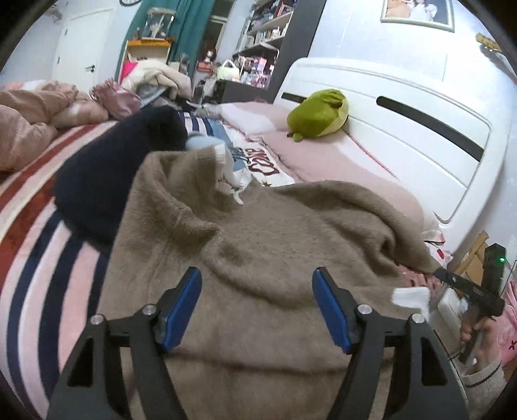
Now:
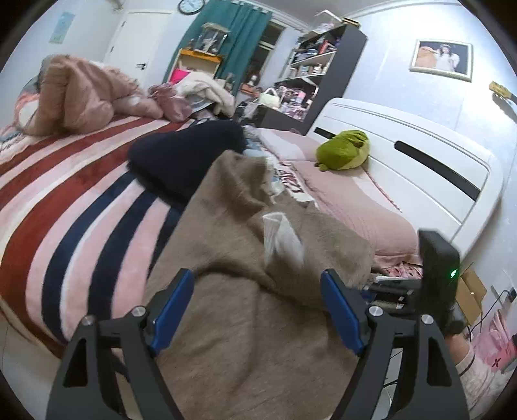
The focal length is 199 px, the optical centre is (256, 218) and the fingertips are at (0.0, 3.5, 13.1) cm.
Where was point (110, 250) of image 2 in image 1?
[45, 333]
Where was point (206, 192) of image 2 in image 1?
[132, 227]
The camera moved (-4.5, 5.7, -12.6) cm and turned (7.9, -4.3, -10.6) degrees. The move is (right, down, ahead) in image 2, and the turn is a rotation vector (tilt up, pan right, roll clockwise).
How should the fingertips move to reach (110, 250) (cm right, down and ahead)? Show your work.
In image 1: (45, 333)
Lens distortion: too large to triangulate
Depth by eye ≈ 20.0 cm
Right of the camera ≈ -18.7 cm
Down from the camera ≈ 4.2 cm
From the fingertips = (right, down, depth) - fingertips = (-18.7, 4.2, 20.0) - (0.0, 3.5, 13.1) = (-18.7, 0.7, 6.9) cm
Would the fingertips close on that exact spot? no
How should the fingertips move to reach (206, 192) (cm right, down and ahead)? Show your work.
In image 1: (132, 227)
Lens distortion: too large to triangulate
Depth by eye ≈ 32.5 cm
Right of the camera ≈ -8.5 cm
Down from the camera ≈ -4.4 cm
From the fingertips = (right, down, depth) - fingertips = (-8.5, -4.4, 32.5) - (0.0, 3.5, 13.1) = (-8.5, -7.9, 19.4) cm
Would the fingertips close on that exact spot? no
